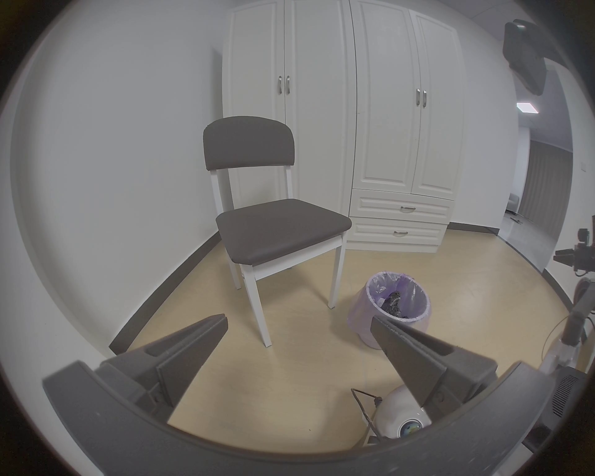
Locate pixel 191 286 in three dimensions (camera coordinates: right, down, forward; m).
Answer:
(-0.609, 0.275, 0.812)

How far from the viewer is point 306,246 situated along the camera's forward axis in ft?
1.362

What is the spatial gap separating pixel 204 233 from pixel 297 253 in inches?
36.83

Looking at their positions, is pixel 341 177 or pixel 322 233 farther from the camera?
pixel 341 177

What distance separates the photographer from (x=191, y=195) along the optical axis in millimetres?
914

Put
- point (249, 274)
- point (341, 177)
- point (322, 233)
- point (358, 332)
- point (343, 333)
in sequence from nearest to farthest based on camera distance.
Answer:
point (249, 274) → point (322, 233) → point (358, 332) → point (343, 333) → point (341, 177)

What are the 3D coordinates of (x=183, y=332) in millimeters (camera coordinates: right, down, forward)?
(-56, 46, 62)

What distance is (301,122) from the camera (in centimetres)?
78.4

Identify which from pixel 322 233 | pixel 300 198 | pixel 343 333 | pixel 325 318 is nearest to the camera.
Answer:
pixel 322 233

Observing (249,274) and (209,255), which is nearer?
(249,274)

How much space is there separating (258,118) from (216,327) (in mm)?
725

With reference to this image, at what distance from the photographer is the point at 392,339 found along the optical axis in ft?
0.210

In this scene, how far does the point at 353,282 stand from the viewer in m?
0.858

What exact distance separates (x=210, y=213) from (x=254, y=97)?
0.856 metres

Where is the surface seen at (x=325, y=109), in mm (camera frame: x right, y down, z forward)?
(157, -713, 731)

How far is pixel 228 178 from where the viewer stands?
1.106 meters

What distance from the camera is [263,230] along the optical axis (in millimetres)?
440

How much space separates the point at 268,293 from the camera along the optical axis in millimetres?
801

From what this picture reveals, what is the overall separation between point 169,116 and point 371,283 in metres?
1.290

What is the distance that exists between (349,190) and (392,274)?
580 mm

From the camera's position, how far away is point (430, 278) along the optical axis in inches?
32.43

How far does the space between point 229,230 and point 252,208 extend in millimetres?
198
